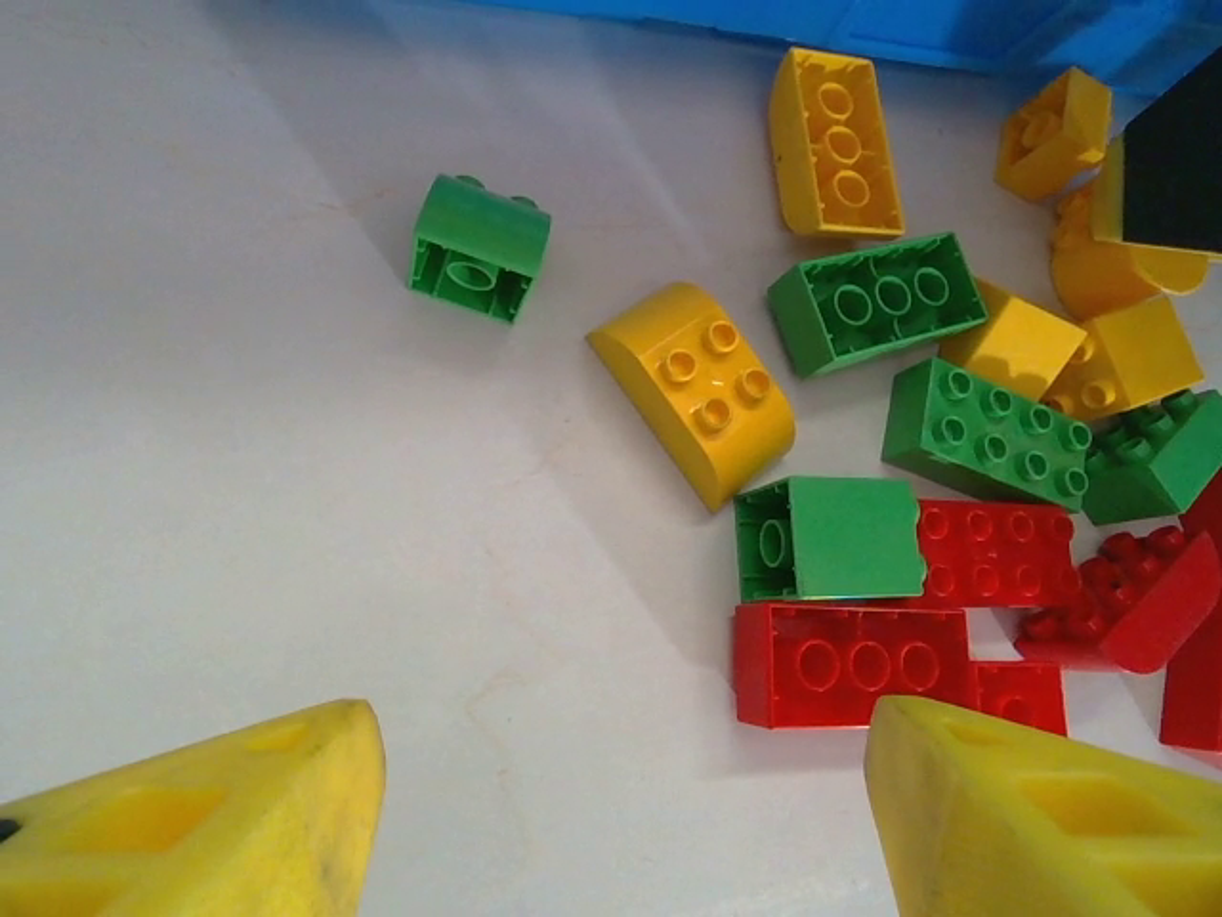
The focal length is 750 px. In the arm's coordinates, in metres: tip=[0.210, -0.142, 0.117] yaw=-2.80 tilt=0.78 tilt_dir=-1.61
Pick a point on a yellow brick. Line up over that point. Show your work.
Yellow brick: pixel (676, 354)
Where the gripper would land: (485, 699)
Error right in the image ≈ 0.045 m
Error up in the image ≈ 0.089 m
Image right, in the arm's axes = (cos(yaw), sin(yaw)) = (cos(-2.80), sin(-2.80)) = (-0.942, -0.335)
Image up, in the arm's axes = (-sin(yaw), cos(yaw)) = (0.335, -0.942)
Move = error right * image right + error up * image up = 0.045 * (-0.942, -0.335) + 0.089 * (0.335, -0.942) = (-0.013, -0.099) m
Target = tip + move = (0.210, -0.142) + (-0.013, -0.099) = (0.197, -0.241) m
Distance to move = sqrt((-0.013)^2 + (-0.099)^2) = 0.100 m
Lined up already (within 0.02 m)? 0.100 >= 0.02, so no
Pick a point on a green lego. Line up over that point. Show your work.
Green lego: pixel (482, 239)
Where the gripper would land: (485, 699)
Error right in the image ≈ -0.009 m
Error up in the image ≈ 0.109 m
Image right, in the arm's axes = (cos(yaw), sin(yaw)) = (cos(-2.80), sin(-2.80)) = (-0.942, -0.335)
Image up, in the arm's axes = (-sin(yaw), cos(yaw)) = (0.335, -0.942)
Move = error right * image right + error up * image up = -0.009 * (-0.942, -0.335) + 0.109 * (0.335, -0.942) = (0.045, -0.100) m
Target = tip + move = (0.210, -0.142) + (0.045, -0.100) = (0.255, -0.242) m
Distance to move = sqrt(0.045^2 + (-0.100)^2) = 0.110 m
Lined up already (within 0.02 m)? 0.110 >= 0.02, so no
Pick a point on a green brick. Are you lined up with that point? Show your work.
Green brick: pixel (961, 430)
Where the gripper would land: (485, 699)
Error right in the image ≈ 0.138 m
Error up in the image ≈ 0.074 m
Image right, in the arm's axes = (cos(yaw), sin(yaw)) = (cos(-2.80), sin(-2.80)) = (-0.942, -0.335)
Image up, in the arm's axes = (-sin(yaw), cos(yaw)) = (0.335, -0.942)
Move = error right * image right + error up * image up = 0.138 * (-0.942, -0.335) + 0.074 * (0.335, -0.942) = (-0.105, -0.116) m
Target = tip + move = (0.210, -0.142) + (-0.105, -0.116) = (0.105, -0.258) m
Distance to move = sqrt((-0.105)^2 + (-0.116)^2) = 0.156 m
Lined up (within 0.02 m)? 0.156 >= 0.02, so no
